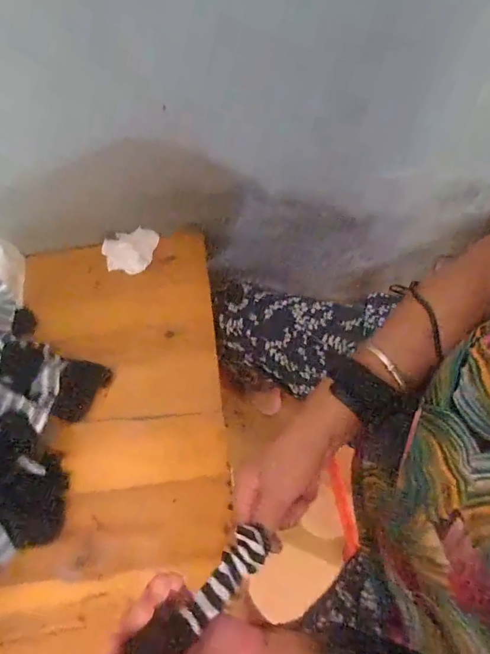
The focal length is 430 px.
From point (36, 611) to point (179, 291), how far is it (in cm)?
42.4

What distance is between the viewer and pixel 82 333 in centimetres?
60.1

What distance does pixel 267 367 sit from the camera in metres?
0.601

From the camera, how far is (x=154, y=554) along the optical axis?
0.508 m

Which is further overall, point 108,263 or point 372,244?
point 372,244

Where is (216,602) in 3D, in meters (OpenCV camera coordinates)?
(-0.021, 0.206, 0.325)

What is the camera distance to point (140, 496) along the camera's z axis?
0.536 m

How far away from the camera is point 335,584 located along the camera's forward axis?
511 millimetres

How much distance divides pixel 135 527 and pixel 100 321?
0.272m

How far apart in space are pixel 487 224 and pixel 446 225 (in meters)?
0.062

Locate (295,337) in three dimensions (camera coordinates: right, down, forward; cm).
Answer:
(6.4, 1.3, 55.8)

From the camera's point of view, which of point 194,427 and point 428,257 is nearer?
point 194,427

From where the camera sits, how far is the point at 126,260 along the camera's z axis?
62.3cm

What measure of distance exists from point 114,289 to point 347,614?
0.495 m

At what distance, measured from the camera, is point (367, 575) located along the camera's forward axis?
48.7 centimetres

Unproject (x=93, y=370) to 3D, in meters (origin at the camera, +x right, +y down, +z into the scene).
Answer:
(-0.203, 0.058, 0.581)

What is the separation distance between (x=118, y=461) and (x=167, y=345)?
0.528ft

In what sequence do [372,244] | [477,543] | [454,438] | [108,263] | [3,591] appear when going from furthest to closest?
[372,244]
[108,263]
[3,591]
[454,438]
[477,543]

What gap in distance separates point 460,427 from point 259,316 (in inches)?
12.78

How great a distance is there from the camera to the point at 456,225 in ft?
2.419

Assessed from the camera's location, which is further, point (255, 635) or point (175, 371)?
point (175, 371)

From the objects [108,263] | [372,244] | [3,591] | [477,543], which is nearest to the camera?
[477,543]

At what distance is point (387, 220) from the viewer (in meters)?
0.701
